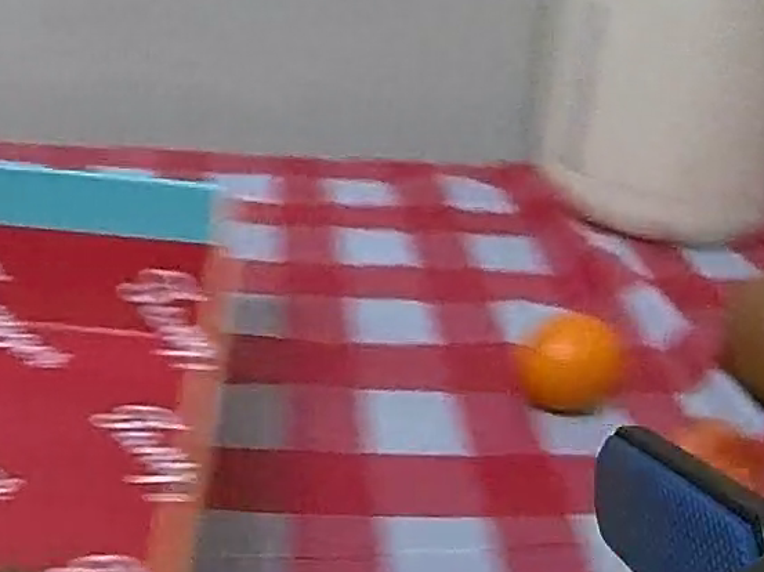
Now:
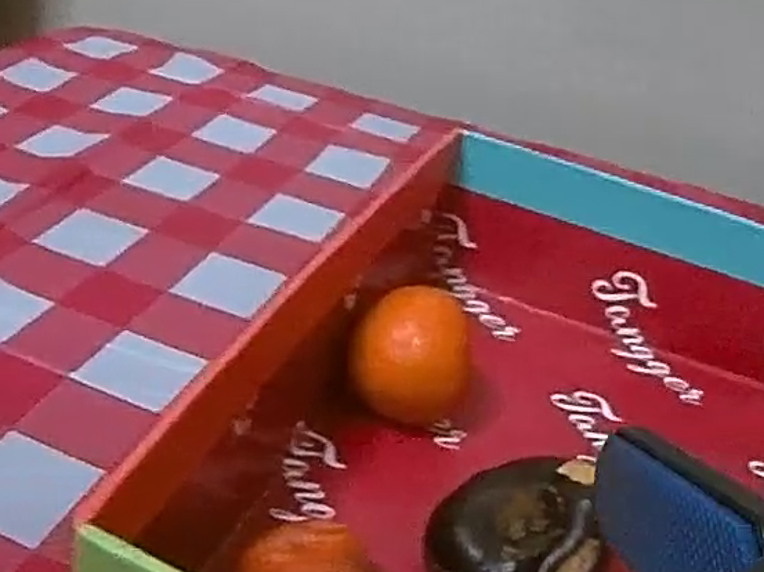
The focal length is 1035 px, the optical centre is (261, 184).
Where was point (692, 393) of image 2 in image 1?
[51, 356]
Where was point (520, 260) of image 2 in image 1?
out of view
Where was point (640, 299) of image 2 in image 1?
out of view
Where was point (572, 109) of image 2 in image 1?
out of view
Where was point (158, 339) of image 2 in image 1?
out of view
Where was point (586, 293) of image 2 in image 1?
out of view
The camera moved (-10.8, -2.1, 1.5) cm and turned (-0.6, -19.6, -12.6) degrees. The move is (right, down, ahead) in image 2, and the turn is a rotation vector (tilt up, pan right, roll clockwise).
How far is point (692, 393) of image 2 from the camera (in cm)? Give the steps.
Match in image 1: (51, 356)
Lens distortion: too large to triangulate
Depth ≈ 31.6 cm
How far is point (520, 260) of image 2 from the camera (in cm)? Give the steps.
Match in image 1: out of view, so can't triangulate
Depth ≈ 35.2 cm
